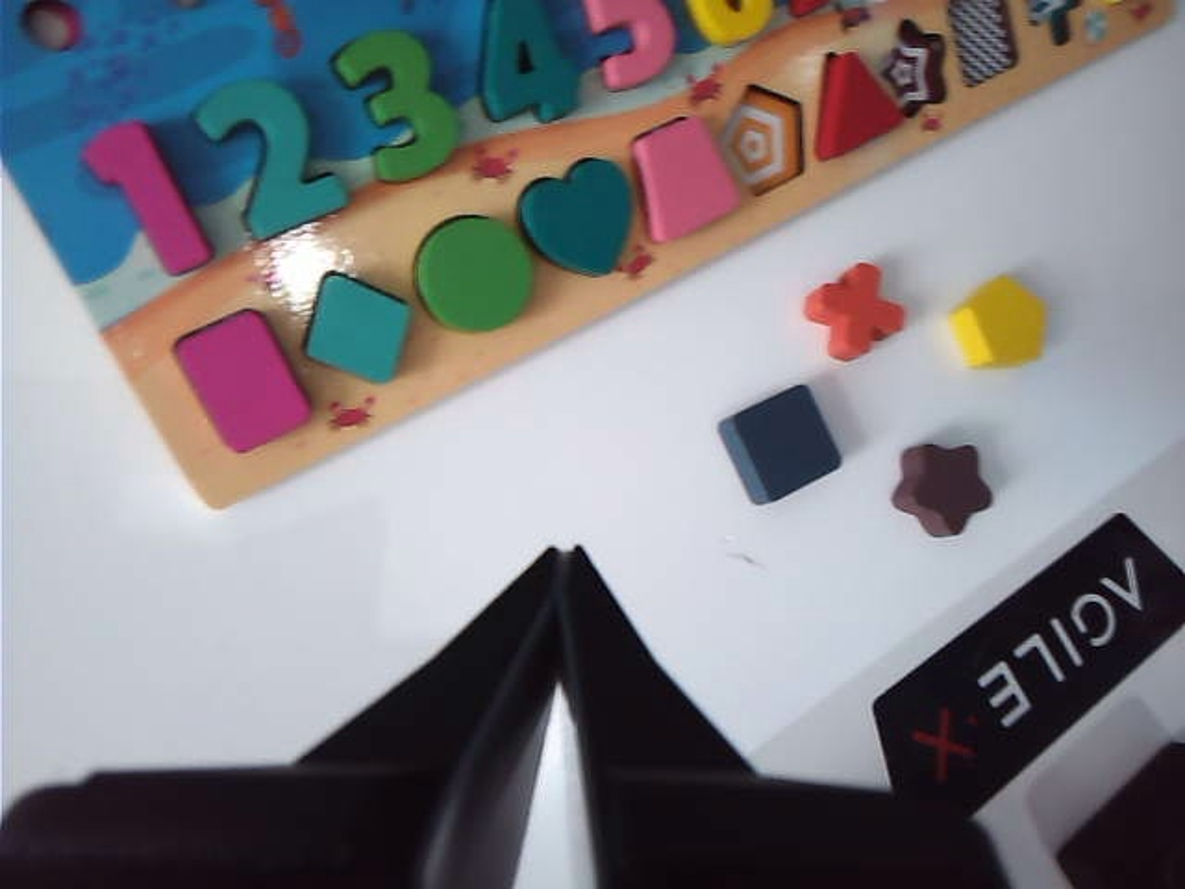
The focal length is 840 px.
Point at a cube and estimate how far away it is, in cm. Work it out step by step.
Location: (778, 445)
Edge pixels: (734, 468), (825, 422)
Apparent span = √((825 − 734)² + (468 − 422)²) = 102 px
Physical span ≈ 3.5 cm
Distance from the camera = focal length × physical span ÷ apparent span = 840 × 3.5 ÷ 102 = 28.8 cm
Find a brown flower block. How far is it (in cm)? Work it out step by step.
Location: (941, 488)
Edge pixels: (895, 488), (991, 493)
Apparent span = √((991 − 895)² + (493 − 488)²) = 96 px
Physical span ≈ 3.4 cm
Distance from the camera = focal length × physical span ÷ apparent span = 840 × 3.4 ÷ 96 = 29.8 cm
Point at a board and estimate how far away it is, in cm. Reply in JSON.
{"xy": [223, 488], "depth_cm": 23.4}
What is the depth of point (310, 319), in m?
0.235
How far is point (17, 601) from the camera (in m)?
0.218
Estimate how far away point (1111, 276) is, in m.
0.354
